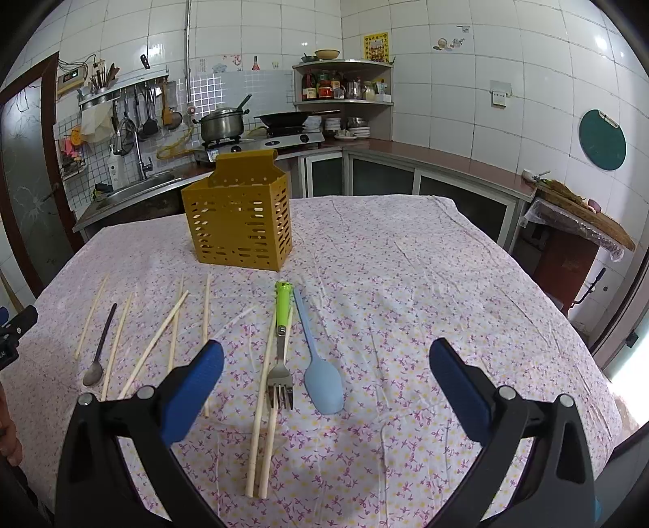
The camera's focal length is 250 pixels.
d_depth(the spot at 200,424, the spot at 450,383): 0.093 m
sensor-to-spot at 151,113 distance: 0.976 m
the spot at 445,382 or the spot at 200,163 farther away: the spot at 200,163
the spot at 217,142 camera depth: 1.155 m
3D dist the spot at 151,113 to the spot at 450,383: 1.668 m
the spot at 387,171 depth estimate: 1.294 m
